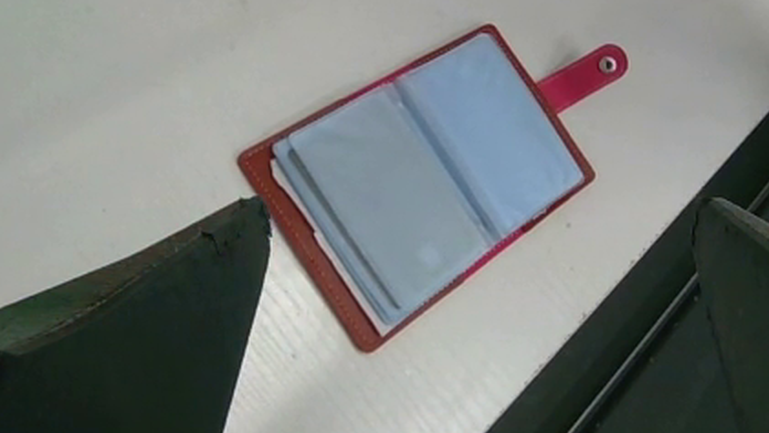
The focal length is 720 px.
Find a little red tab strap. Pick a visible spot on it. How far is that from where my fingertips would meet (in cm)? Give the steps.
Where the fingertips would meet: pixel (477, 214), depth ≈ 14.9 cm
Little red tab strap: pixel (568, 84), depth ≈ 40.1 cm
Ahead = object depth - fingertip depth = 40.1 - 14.9 = 25.2 cm
Right of the fingertips ≈ 4.8 cm
Down from the fingertips ≈ -4.3 cm
Distance = sqrt(ahead^2 + right^2 + down^2) = sqrt(25.2^2 + 4.8^2 + (-4.3)^2) = 26.0 cm
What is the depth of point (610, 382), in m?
0.361
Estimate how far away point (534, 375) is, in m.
0.340
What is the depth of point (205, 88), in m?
0.313
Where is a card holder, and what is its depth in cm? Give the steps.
Position in the image: (406, 183)
Edge pixels: (404, 68), (515, 238)
Span in the image = sqrt((515 - 404)^2 + (238 - 68)^2) = 203 px
Real span ≈ 10.0 cm
Distance from the camera = focal length * real span / span in the image = 720 * 10.0 / 203 = 35.5 cm
